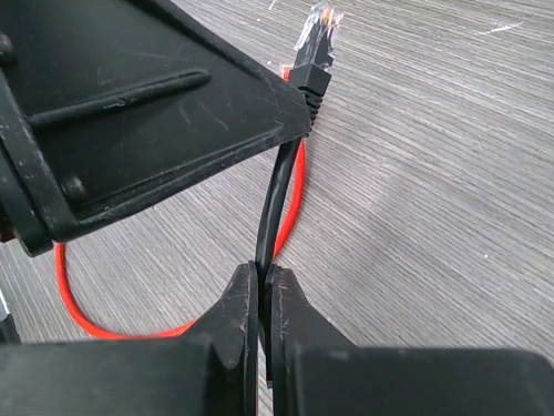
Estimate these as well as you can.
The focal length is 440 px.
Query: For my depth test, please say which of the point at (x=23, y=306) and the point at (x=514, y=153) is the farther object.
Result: the point at (x=23, y=306)
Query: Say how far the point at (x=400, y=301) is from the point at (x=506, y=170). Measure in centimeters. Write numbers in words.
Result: nine centimetres
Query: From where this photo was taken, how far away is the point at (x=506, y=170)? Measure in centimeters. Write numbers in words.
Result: twenty-two centimetres
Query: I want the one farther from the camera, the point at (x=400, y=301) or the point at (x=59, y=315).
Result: the point at (x=59, y=315)
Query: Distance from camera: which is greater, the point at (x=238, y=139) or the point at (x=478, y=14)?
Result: the point at (x=478, y=14)
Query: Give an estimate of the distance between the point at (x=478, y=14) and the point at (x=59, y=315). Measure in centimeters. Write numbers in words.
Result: thirty-five centimetres
